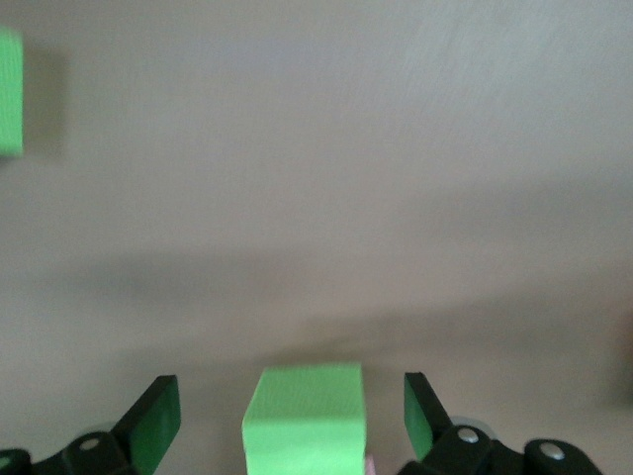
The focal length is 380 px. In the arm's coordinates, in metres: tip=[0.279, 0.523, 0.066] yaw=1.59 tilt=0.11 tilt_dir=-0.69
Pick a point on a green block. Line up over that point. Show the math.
Green block: pixel (304, 426)
Where the gripper would land: (308, 314)
Error right in the picture ≈ 0.005 m
Error up in the picture ≈ -0.021 m
Picture right, in the arm's axes = (cos(yaw), sin(yaw)) = (cos(1.59), sin(1.59)) = (-0.019, 1.000)
Picture up, in the arm's axes = (-sin(yaw), cos(yaw)) = (-1.000, -0.019)
Move = error right * picture right + error up * picture up = 0.005 * (-0.019, 1.000) + (-0.021) * (-1.000, -0.019) = (0.021, 0.005) m
Goal = tip + move = (0.279, 0.523) + (0.021, 0.005) = (0.300, 0.528) m
Distance to move = sqrt(0.021^2 + 0.005^2) = 0.022 m
Lined up already (within 0.02 m)? 0.022 >= 0.02, so no
